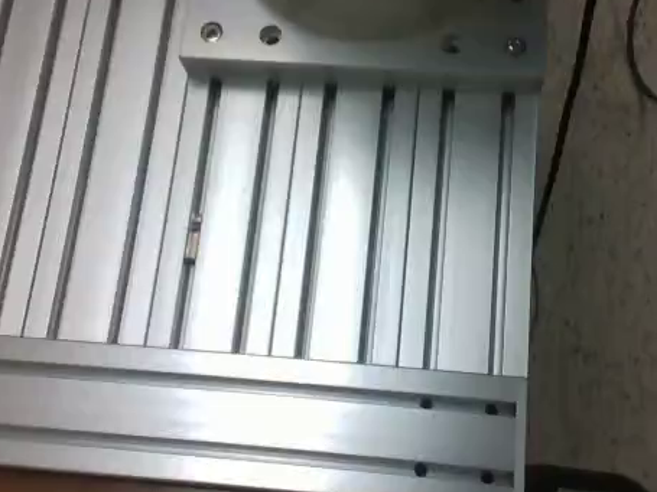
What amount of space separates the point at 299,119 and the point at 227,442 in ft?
0.535

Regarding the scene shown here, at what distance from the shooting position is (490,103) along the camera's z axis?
441mm

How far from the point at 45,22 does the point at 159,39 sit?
0.065 meters

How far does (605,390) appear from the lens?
3.791 ft

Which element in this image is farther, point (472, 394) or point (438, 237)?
point (438, 237)

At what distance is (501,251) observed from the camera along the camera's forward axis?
0.421m

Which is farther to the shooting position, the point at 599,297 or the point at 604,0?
the point at 604,0

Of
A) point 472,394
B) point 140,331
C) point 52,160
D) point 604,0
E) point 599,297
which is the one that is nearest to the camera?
point 472,394

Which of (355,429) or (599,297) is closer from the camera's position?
(355,429)

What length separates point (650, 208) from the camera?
121.5cm

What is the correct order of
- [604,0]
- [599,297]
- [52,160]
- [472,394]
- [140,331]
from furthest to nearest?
[604,0] > [599,297] > [52,160] > [140,331] > [472,394]

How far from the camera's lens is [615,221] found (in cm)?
121.6

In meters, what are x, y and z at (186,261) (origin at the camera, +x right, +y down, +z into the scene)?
(-0.069, 0.008, 0.436)

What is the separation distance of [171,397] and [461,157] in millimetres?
182

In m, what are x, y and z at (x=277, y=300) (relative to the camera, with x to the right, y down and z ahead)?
(-0.024, 0.026, 0.425)

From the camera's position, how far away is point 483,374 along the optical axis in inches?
15.89

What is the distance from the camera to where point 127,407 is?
16.49 inches

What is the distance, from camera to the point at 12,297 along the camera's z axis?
1.445ft

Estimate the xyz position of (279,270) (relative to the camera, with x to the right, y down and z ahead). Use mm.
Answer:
(-24, 12, 429)

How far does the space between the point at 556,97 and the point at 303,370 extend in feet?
3.148

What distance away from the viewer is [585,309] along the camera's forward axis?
1187 mm

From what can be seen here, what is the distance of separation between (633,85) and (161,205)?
3.272 ft

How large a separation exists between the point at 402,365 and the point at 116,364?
0.441 feet
